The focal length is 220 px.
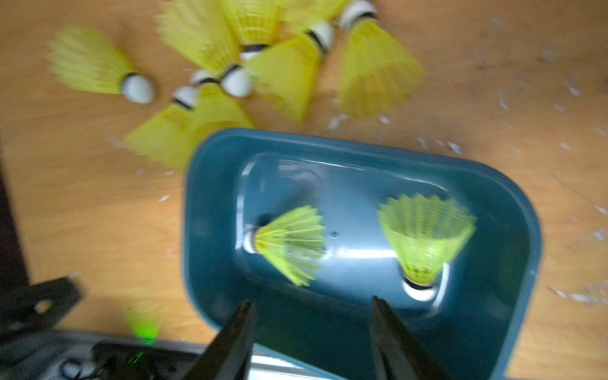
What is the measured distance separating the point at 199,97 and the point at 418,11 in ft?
0.676

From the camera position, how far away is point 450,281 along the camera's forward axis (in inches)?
7.51

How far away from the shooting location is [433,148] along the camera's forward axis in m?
0.186

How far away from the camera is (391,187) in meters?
0.197

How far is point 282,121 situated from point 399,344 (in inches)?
7.62

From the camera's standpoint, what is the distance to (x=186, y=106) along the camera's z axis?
22.2 centimetres

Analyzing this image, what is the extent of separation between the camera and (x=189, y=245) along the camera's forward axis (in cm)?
18.8

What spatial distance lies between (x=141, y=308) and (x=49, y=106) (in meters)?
0.303

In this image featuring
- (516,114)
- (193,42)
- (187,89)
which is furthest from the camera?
(187,89)

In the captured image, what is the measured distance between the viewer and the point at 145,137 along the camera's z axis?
0.720ft

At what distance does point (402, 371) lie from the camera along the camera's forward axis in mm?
69

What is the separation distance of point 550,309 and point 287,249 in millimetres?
222

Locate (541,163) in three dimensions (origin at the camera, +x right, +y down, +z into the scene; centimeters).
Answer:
(18.3, -1.9, 16.8)

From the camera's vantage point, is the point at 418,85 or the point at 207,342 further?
the point at 207,342

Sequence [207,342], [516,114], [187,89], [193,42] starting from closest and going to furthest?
[516,114] → [193,42] → [187,89] → [207,342]

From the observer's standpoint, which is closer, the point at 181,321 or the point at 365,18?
the point at 365,18

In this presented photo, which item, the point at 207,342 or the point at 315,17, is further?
the point at 207,342

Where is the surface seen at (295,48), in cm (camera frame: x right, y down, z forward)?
(-0.7, -10.7, 17.7)

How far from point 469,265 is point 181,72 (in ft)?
1.096

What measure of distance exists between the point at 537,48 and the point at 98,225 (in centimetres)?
51.5

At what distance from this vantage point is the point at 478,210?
0.164m

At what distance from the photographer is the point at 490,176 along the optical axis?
4.84 inches

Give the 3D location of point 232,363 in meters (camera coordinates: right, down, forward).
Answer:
(-0.024, 0.056, 0.075)
